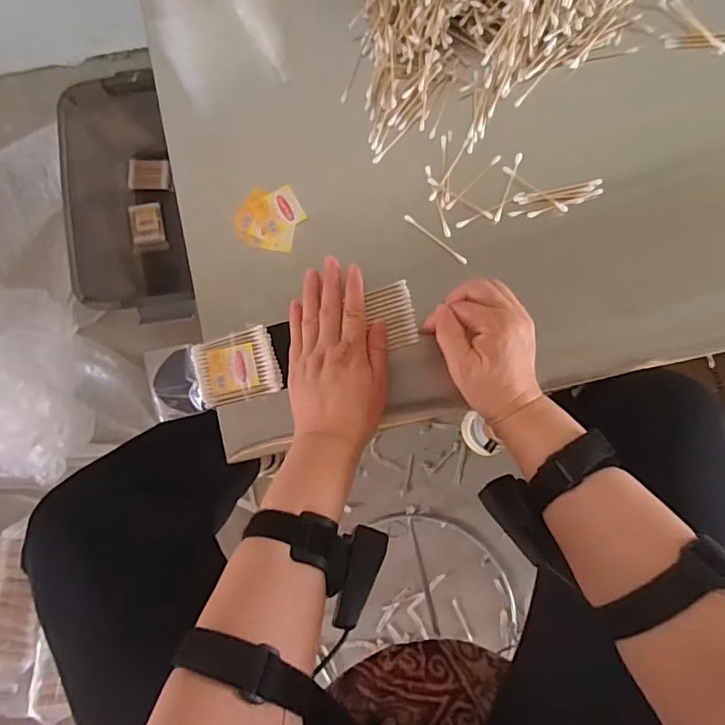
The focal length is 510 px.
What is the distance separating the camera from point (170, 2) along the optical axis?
0.470m

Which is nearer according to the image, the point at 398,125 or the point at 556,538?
the point at 556,538

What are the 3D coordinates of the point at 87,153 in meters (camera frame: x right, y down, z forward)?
(-0.447, -0.344, 0.812)

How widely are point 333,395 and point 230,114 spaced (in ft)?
0.962

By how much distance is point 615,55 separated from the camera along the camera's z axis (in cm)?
47.3

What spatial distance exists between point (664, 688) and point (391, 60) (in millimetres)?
527

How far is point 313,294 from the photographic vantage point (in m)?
0.456

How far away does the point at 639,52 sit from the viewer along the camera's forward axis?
0.475m

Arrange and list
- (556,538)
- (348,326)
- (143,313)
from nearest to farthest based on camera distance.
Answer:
1. (556,538)
2. (348,326)
3. (143,313)

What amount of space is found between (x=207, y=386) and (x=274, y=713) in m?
0.257

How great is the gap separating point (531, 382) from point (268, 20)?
0.424 m

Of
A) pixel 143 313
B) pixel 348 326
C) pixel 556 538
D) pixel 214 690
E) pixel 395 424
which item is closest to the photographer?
pixel 214 690

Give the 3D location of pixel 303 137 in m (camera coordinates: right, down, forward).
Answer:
(-0.057, -0.221, 0.483)

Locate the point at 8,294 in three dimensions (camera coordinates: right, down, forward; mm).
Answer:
(-618, -124, 890)

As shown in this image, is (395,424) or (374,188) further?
(395,424)

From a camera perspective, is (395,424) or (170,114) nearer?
(170,114)

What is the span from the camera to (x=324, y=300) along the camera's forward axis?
1.484 ft

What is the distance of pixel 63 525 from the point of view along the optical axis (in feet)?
1.469

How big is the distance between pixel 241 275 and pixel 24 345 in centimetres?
50.2

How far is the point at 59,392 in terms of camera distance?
0.756 metres

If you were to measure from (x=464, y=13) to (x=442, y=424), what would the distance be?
630 millimetres

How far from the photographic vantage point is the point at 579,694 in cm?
43.6

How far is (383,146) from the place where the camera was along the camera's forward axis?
479 millimetres
